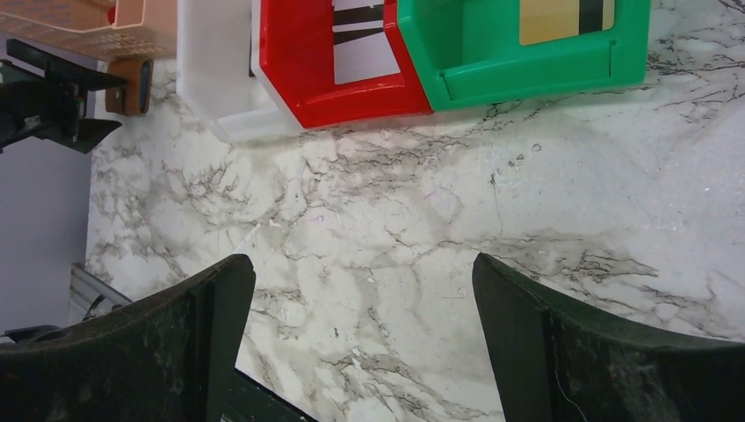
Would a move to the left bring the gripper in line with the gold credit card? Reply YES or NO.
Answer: NO
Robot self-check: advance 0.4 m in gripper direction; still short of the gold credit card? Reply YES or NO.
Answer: NO
